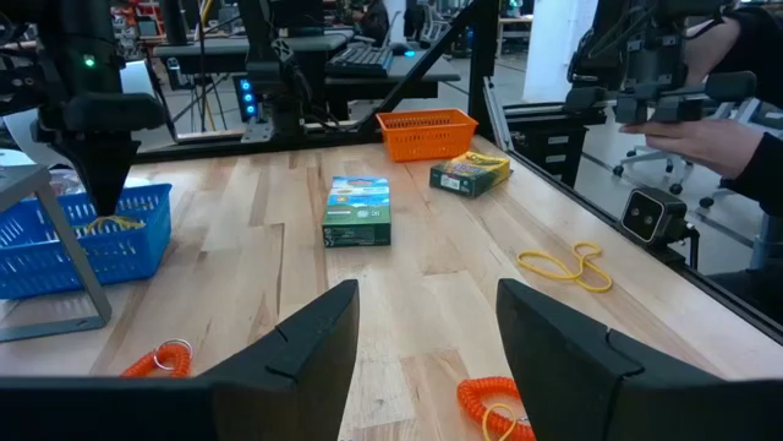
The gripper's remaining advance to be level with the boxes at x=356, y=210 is 32 cm.
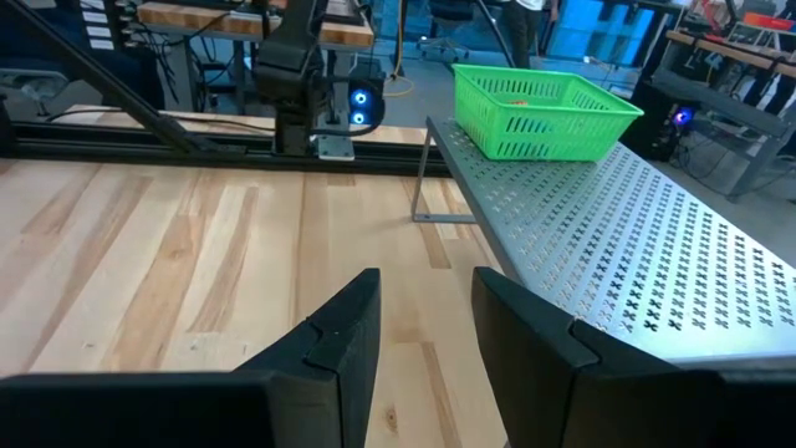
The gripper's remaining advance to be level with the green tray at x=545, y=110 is 26 cm.
